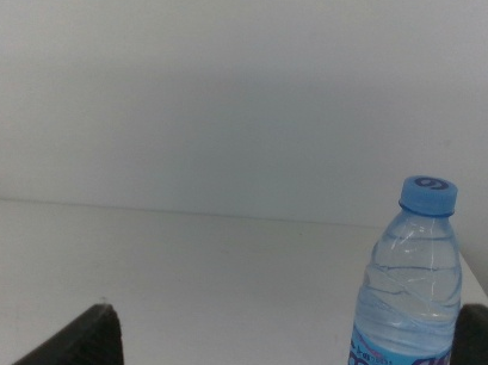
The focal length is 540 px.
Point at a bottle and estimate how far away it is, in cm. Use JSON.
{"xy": [408, 297], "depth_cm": 32.9}
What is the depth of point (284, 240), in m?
0.610
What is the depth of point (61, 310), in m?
0.453
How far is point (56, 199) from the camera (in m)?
0.663
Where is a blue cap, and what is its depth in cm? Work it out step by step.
Position in the image: (430, 193)
Endpoints: (402, 192), (455, 200)
Span in the image = sqrt((455 - 402)**2 + (200 - 192)**2) = 54 px
Physical span ~ 3.0 cm
Depth = focal length * physical span / span in the image = 540 * 3.0 / 54 = 30.0 cm
